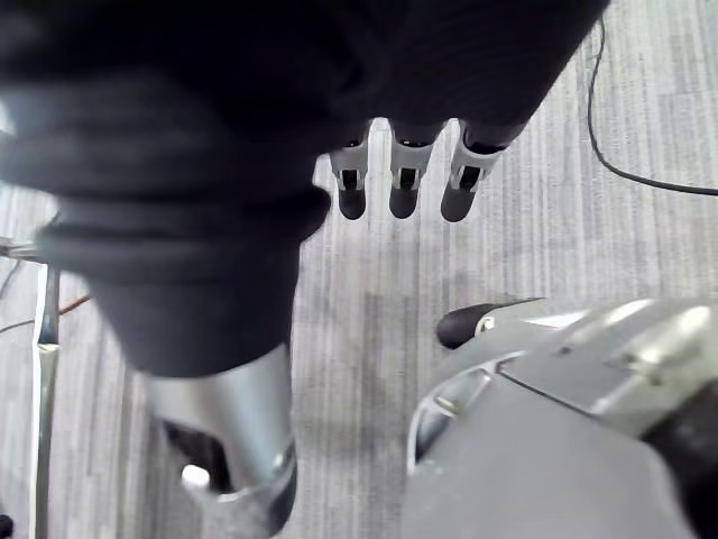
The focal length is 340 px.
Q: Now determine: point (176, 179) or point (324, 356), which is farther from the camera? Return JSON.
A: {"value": "point (324, 356)"}
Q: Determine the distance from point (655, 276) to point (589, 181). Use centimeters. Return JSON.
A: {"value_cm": 18.2}
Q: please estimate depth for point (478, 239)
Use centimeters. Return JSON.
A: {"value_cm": 60.4}
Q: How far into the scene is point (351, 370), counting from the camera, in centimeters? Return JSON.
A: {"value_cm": 63.0}
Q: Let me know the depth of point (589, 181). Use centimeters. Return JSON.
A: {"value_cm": 56.7}
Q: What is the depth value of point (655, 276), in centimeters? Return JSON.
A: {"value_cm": 51.9}
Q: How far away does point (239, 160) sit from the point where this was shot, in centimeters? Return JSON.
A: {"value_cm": 5.1}
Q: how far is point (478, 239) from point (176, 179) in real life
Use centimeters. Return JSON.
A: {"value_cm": 61.3}
